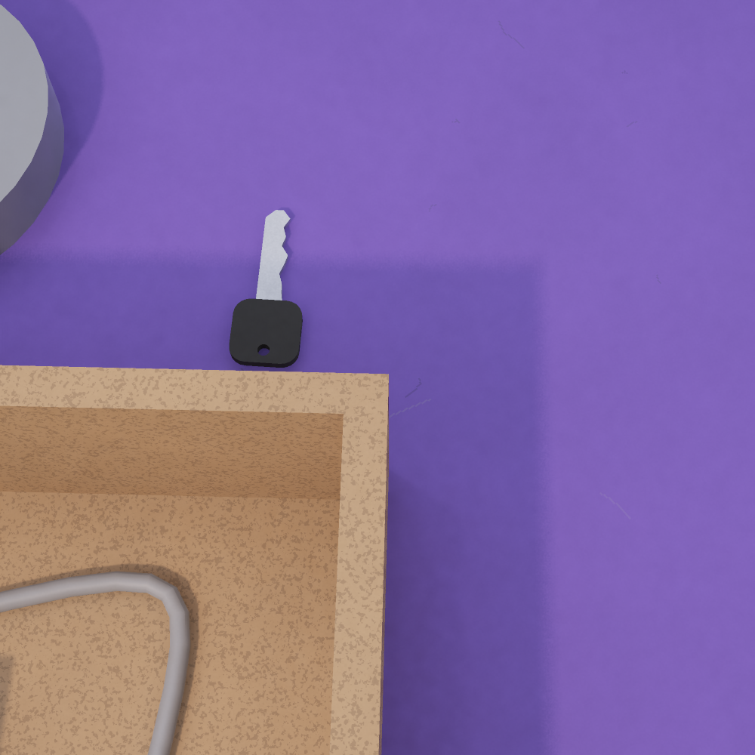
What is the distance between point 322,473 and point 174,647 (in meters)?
0.066

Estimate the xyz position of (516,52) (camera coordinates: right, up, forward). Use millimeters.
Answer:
(50, 116, 480)

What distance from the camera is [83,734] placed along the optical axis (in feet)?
1.263

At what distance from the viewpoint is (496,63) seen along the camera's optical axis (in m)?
0.478

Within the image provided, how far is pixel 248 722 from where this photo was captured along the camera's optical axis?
38.6 cm

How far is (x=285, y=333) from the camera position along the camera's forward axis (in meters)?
0.434

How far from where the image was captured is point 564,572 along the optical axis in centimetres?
40.5

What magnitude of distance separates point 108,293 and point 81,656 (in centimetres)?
12.0

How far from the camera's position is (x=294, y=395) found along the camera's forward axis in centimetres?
34.8

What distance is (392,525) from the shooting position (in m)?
0.412

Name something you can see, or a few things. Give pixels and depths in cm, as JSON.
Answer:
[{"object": "key", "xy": [268, 308], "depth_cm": 43.7}]

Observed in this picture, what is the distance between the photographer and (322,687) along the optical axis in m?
0.390

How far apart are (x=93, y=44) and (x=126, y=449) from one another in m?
0.179

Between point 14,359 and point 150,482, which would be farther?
point 14,359

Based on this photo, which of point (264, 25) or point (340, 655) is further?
point (264, 25)

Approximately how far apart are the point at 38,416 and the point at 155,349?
0.086 m

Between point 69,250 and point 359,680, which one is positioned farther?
point 69,250

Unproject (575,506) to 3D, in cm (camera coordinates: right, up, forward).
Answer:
(6.1, -4.0, 41.4)
